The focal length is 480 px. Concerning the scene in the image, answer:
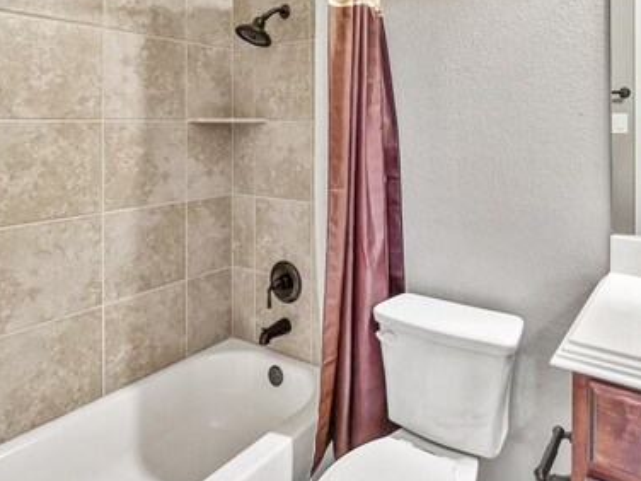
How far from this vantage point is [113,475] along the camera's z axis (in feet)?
5.72

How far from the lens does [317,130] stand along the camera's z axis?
1.62 metres

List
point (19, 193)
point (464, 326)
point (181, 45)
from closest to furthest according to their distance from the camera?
1. point (464, 326)
2. point (19, 193)
3. point (181, 45)

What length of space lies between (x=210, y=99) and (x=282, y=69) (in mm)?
330

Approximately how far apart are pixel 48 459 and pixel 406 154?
1443mm

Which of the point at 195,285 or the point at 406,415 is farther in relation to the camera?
the point at 195,285

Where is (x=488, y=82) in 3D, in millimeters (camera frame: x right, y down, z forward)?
(509, -475, 1381)

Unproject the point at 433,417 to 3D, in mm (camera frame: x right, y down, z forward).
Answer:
(332, 505, 1368)

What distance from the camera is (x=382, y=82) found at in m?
1.55

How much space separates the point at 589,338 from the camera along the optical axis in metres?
0.82

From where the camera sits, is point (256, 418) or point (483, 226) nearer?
point (483, 226)

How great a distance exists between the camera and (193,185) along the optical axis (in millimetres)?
2007

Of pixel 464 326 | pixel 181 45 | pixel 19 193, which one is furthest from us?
pixel 181 45

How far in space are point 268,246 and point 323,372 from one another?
0.65 m

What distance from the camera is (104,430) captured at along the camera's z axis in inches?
68.4

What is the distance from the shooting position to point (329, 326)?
5.13ft

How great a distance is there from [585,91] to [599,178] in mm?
241

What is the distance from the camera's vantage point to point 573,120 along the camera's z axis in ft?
4.07

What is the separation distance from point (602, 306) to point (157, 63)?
1670 mm

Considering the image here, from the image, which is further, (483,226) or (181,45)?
(181,45)

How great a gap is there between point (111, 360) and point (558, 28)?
5.86 feet

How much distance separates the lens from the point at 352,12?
1.46m

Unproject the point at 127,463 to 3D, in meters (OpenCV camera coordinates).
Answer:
(-0.63, 0.75, 1.78)
